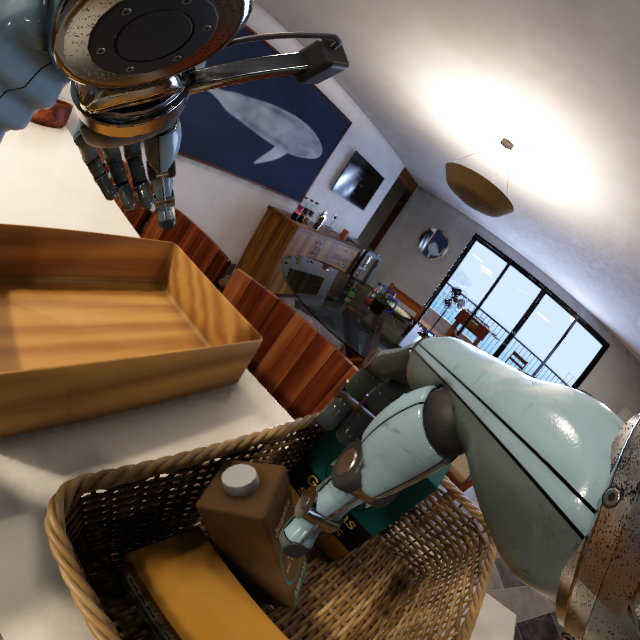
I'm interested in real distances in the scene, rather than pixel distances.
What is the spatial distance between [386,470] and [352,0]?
1967 mm

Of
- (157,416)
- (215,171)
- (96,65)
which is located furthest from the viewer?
(215,171)

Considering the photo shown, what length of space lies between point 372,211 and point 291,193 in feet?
6.310

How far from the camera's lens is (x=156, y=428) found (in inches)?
12.98

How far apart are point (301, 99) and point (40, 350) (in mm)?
2895

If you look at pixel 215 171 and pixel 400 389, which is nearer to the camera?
pixel 400 389

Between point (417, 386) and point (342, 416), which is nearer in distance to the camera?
point (417, 386)

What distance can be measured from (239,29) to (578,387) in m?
5.959

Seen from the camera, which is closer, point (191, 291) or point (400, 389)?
point (400, 389)

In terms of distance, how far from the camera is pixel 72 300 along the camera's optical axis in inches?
15.47

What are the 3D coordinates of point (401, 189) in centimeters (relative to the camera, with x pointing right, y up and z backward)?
(147.7, 236.5, -550.4)

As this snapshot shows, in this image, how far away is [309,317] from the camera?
364.6cm

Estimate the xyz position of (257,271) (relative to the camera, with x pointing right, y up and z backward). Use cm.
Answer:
(-62.9, 48.8, -323.6)

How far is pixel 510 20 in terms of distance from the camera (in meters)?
0.696

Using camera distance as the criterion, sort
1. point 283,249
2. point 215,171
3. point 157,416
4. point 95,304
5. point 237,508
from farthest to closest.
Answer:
point 283,249 > point 215,171 > point 95,304 > point 157,416 > point 237,508

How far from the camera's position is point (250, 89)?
2.025 metres

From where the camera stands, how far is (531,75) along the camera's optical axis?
930mm

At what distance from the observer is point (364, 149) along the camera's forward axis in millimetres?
3575

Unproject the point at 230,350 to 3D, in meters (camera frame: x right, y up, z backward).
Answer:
(-0.114, -0.039, -0.405)

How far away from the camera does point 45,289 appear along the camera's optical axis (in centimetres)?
36.9

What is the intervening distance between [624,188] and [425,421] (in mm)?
1970

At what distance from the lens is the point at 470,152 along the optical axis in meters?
2.338

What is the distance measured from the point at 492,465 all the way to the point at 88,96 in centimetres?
17.7
